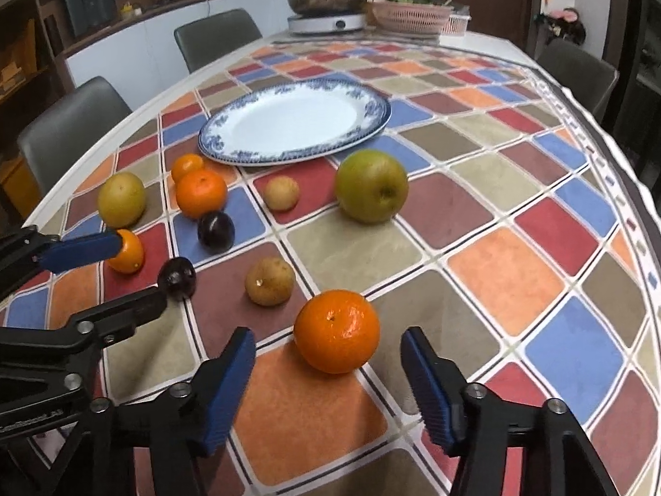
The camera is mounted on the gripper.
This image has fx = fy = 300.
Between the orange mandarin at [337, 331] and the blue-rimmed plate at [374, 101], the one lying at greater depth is the blue-rimmed plate.
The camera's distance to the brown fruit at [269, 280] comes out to 154 mm.
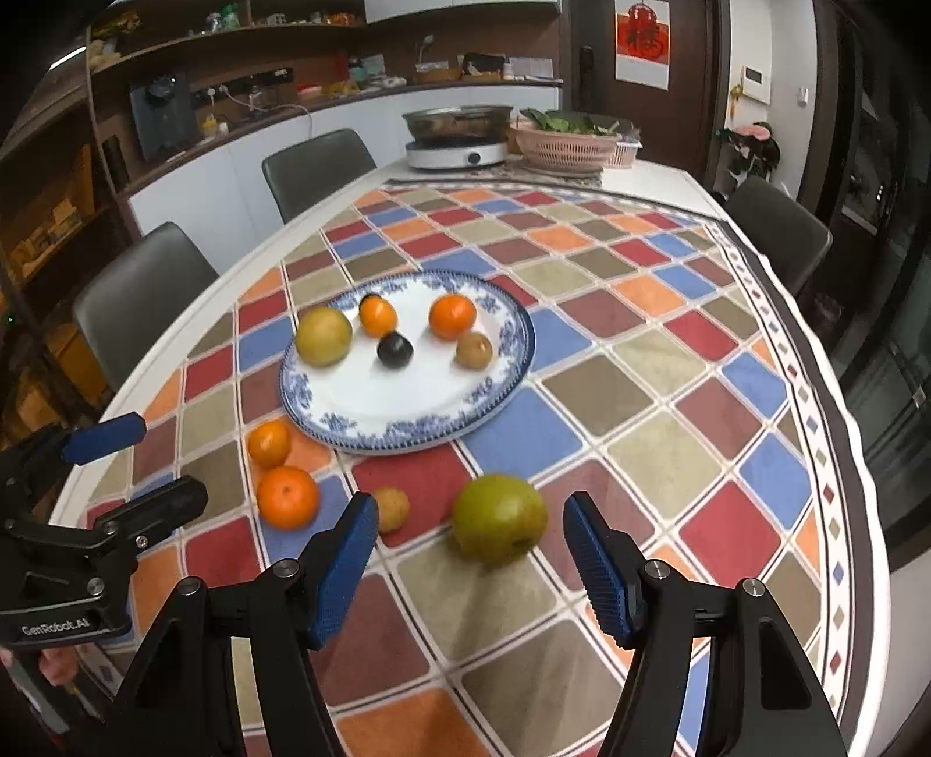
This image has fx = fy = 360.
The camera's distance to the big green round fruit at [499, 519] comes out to 161 mm.
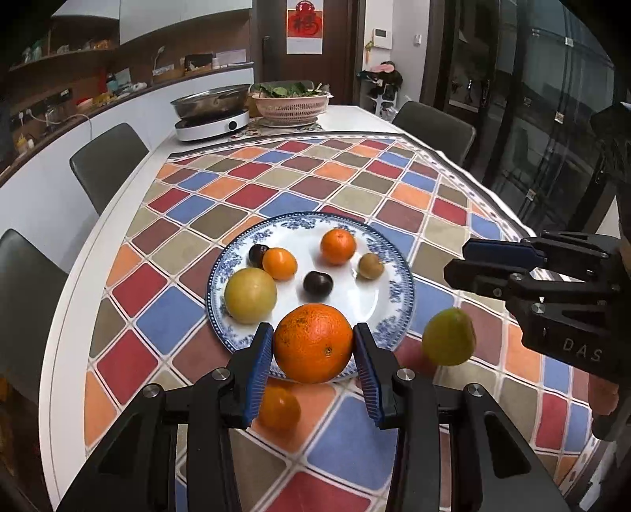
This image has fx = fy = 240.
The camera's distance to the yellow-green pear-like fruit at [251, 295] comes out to 199 mm.
